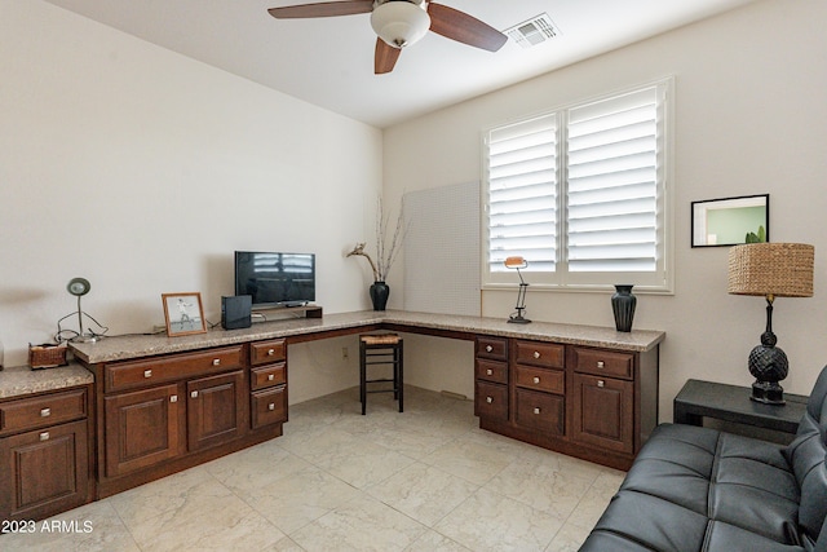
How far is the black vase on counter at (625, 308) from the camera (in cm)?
283.4
